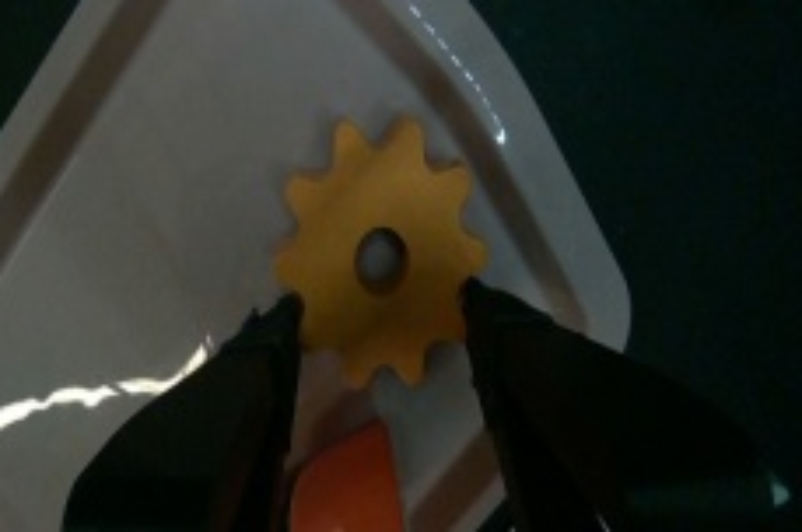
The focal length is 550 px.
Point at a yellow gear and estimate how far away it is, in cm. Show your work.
Location: (390, 190)
Opposite edges: (281, 252), (485, 252)
Span in the image = 485 − 281 = 204 px
True span ≈ 5.0 cm
Distance = focal length × true span / span in the image = 550 × 5.0 / 204 = 13.5 cm
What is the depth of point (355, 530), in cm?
13.9
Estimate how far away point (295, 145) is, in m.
0.141
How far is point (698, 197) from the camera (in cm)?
15.7
